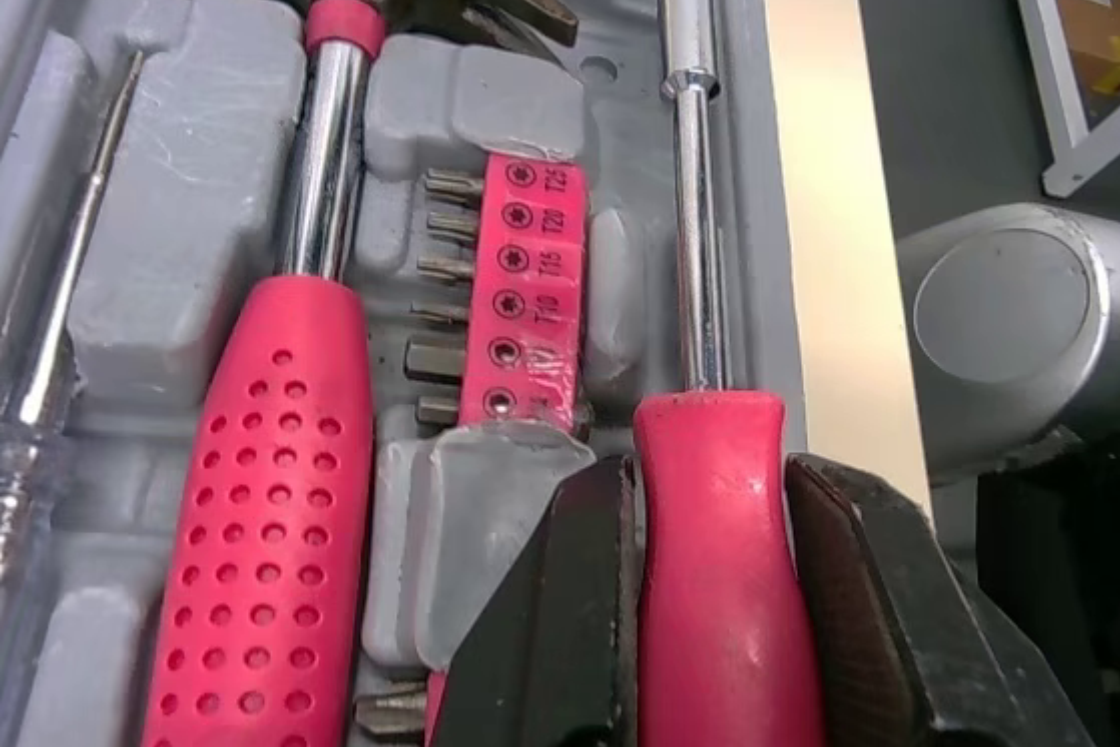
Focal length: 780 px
Report the depth value at the bit strip.
A. 4.5 inches B. 1.0 inches C. 2.1 inches D. 9.3 inches
A
Any idea how wide the bit strip is?
A. 1.2 inches B. 2.1 inches C. 3.9 inches D. 0.6 inches
D
